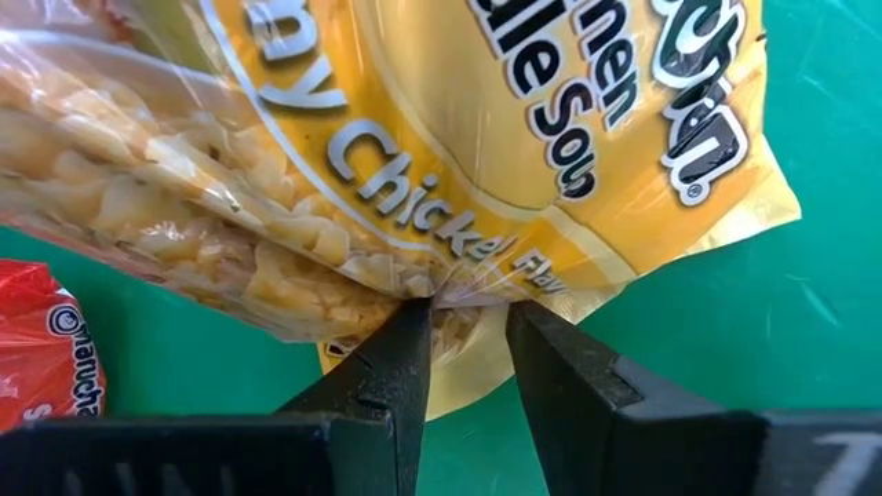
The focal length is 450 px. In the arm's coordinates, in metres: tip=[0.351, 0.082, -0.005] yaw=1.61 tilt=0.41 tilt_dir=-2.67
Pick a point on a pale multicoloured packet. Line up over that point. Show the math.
Pale multicoloured packet: at (470, 152)
Spot straight below the gripper: (482, 324)
Gap right in the image ~ 0.001 m
Gap up in the image ~ 0.033 m
Image right, in the arm's axes = (cos(yaw), sin(yaw)) = (cos(1.61), sin(1.61)) = (-0.039, 0.999)
Image up, in the arm's axes = (-sin(yaw), cos(yaw)) = (-0.999, -0.039)
Move = gap right * image right + gap up * image up = 0.001 * (-0.039, 0.999) + 0.033 * (-0.999, -0.039) = (-0.033, 0.000) m
New position = tip + move = (0.351, 0.082) + (-0.033, 0.000) = (0.318, 0.082) m
Length of the move = sqrt((-0.033)**2 + 0.000**2) = 0.033 m
Lined up before moving (within 0.02 m)? 0.033 >= 0.02, so no
